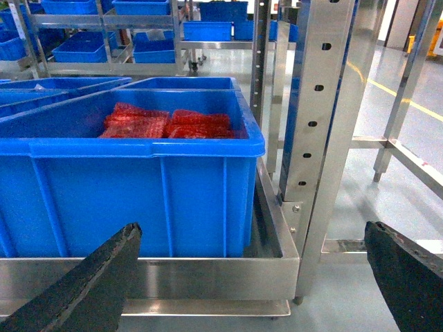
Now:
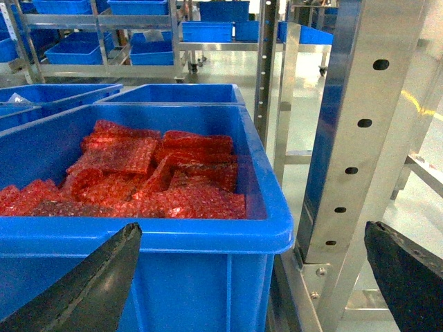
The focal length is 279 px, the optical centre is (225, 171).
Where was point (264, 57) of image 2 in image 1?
[259, 52]
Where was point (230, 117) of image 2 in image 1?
[227, 101]
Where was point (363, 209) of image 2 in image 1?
[325, 158]
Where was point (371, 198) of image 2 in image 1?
[329, 147]
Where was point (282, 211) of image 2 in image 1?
[259, 137]
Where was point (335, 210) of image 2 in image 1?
[303, 156]
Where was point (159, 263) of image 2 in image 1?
[181, 168]
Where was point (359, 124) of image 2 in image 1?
[315, 89]
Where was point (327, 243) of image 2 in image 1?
[299, 183]
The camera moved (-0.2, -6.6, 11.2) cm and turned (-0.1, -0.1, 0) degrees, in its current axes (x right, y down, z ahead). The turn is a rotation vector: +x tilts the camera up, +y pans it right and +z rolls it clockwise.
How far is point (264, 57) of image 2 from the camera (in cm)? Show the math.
Same point in image 1: (259, 52)
Lens distortion: small
Corrected for the turn = (259, 52) rotated by (0.1, 0.1, 0) degrees = (260, 51)
Disparity in y = 51 - 57 = -6 px, too small to triangulate
Depth by eye ~ 84.0 cm
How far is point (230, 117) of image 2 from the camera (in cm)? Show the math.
Same point in image 1: (227, 101)
Lens distortion: small
Corrected for the turn = (227, 101) rotated by (0.1, 0.1, 0) degrees = (227, 100)
Disparity in y = 100 - 117 = -17 px
Pixels from centre = 100 - 171 = -71 px
Depth = (focal length * move down - pixels from centre * move ahead) / disparity = (279 * (-6.6) - (-71) * 11.2) / (-17) = (-1841.4 - (-795.2)) / (-17) = -1046.2 / (-17) = 61.5 cm
